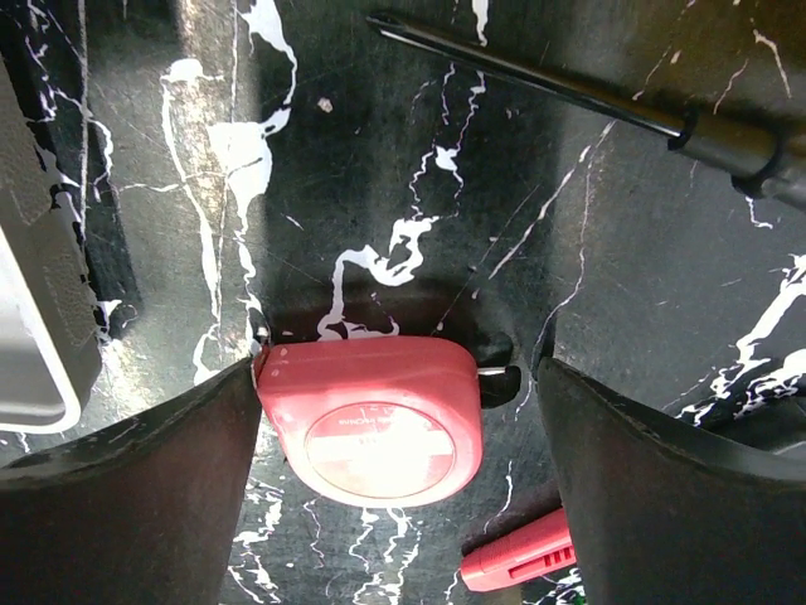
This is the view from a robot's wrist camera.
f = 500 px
Suppose the black screwdriver shaft at x=567, y=95 is moved to where the red tape measure at x=372, y=422 now sits. Which way does it go in the image, right or left?
left
Counting the red tape measure at x=372, y=422 and the black screwdriver shaft at x=567, y=95, how many lie further right in the image than the black screwdriver shaft at x=567, y=95: none or one?
none
